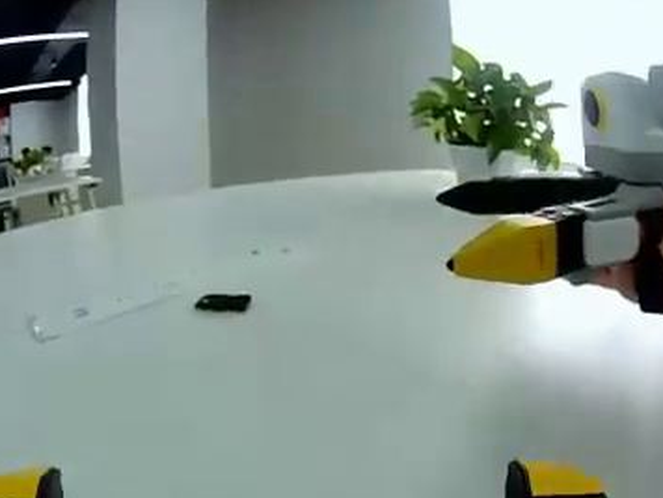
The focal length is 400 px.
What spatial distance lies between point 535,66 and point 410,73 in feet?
2.556

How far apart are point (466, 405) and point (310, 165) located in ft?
8.897

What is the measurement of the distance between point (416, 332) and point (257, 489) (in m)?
0.166

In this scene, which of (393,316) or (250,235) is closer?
(393,316)

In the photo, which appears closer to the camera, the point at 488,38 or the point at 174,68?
the point at 488,38

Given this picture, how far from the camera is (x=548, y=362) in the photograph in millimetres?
230

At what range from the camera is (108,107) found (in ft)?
6.843

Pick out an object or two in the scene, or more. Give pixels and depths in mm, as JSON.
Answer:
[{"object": "buckle", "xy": [222, 303], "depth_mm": 297}, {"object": "potted plant", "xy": [488, 112], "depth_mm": 776}, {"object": "table", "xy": [276, 435], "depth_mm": 168}]

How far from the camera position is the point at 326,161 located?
271.9 centimetres

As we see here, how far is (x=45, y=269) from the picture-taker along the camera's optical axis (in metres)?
0.379

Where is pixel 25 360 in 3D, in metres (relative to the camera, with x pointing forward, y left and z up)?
(0.201, 0.207, -0.073)

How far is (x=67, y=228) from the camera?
1.924 feet

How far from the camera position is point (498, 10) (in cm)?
191.6

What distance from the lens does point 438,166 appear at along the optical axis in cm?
228.7

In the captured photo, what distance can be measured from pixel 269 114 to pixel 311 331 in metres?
2.884

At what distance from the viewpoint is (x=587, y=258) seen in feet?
0.510

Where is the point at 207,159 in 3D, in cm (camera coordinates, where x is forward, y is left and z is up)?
(256.6, 83.2, 62.7)
